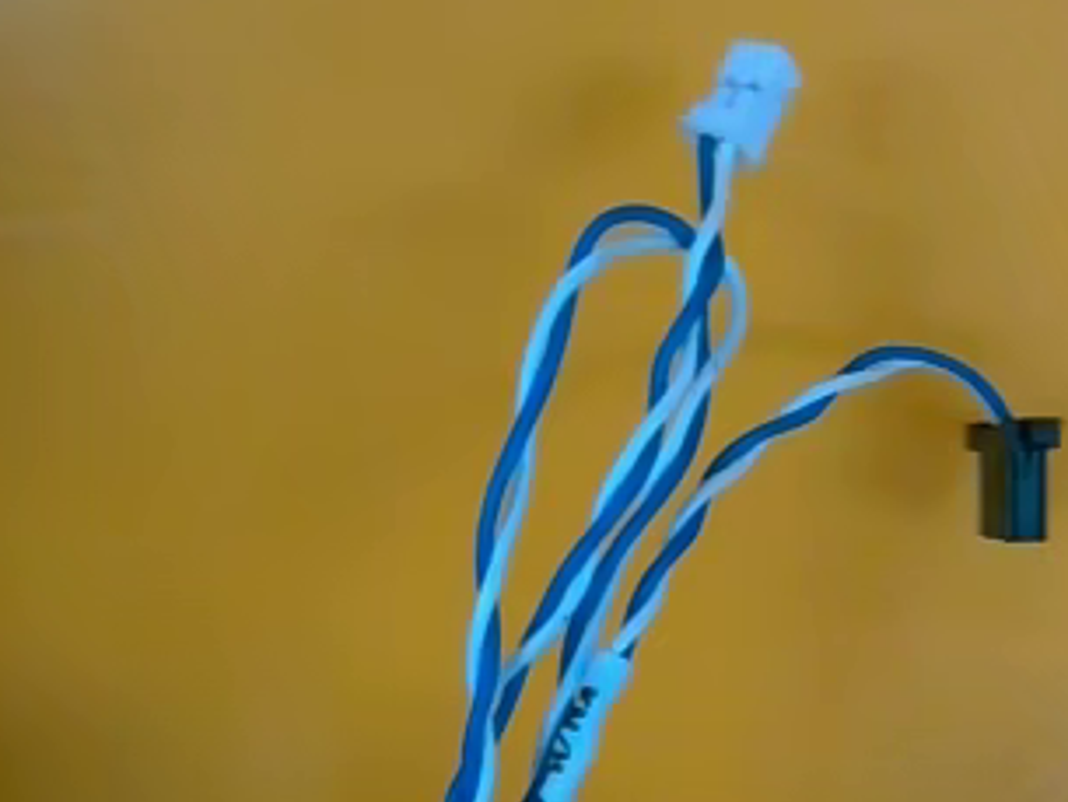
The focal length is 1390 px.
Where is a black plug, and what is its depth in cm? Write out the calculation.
Location: (1017, 471)
Edges: (1013, 418), (1013, 541)
Apparent size = 541 − 418 = 123 px
Real size ≈ 1.1 cm
Distance = focal length × real size ÷ apparent size = 1390 × 1.1 ÷ 123 = 12.4 cm
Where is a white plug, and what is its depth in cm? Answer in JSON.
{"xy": [747, 82], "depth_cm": 11.7}
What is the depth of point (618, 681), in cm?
13.7
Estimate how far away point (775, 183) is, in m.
0.12
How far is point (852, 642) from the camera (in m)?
0.14
